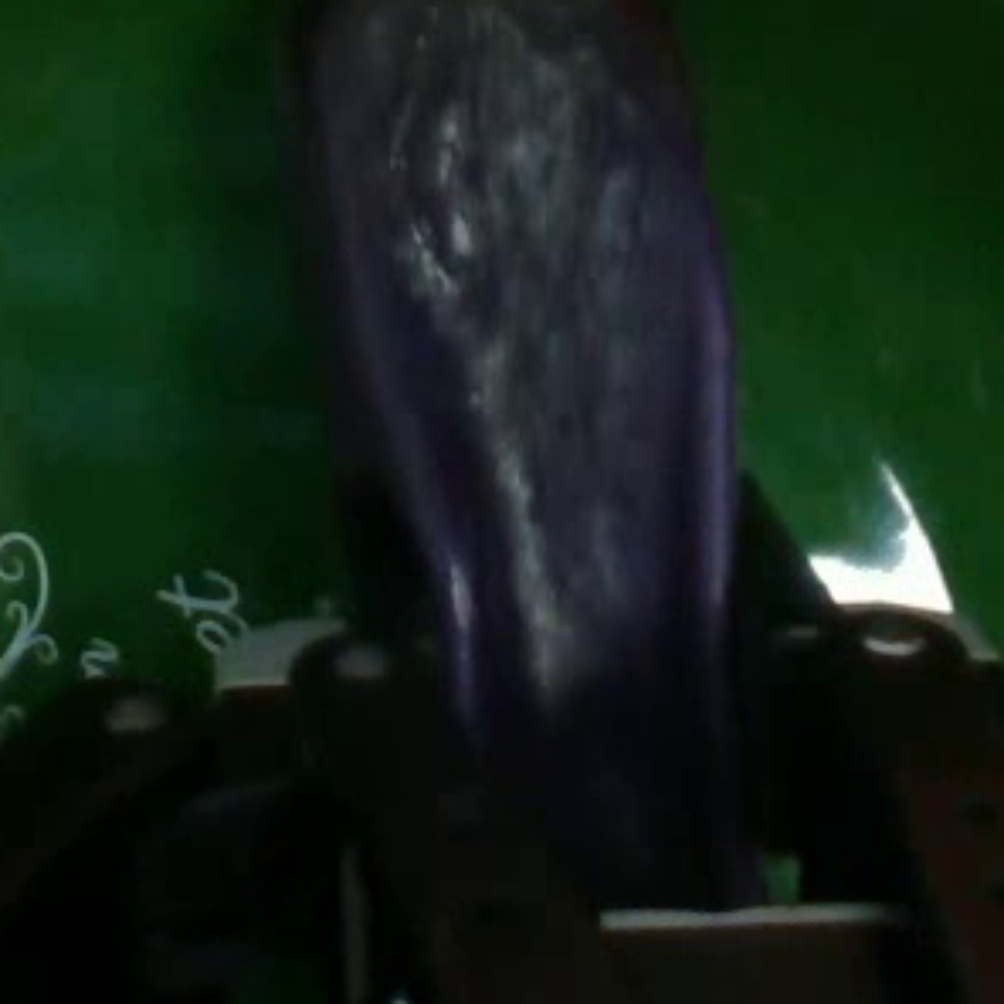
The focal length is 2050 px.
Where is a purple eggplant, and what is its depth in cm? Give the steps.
Location: (544, 391)
Opposite edges: (348, 435), (735, 386)
Size in pixels = √((735 - 348)² + (435 - 386)²) = 390 px
Real size ≈ 3.3 cm
Depth = focal length × real size / size in pixels = 2050 × 3.3 / 390 = 17.3 cm
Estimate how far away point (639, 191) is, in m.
0.18
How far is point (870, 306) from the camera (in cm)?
22.0
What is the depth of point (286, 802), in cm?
14.8
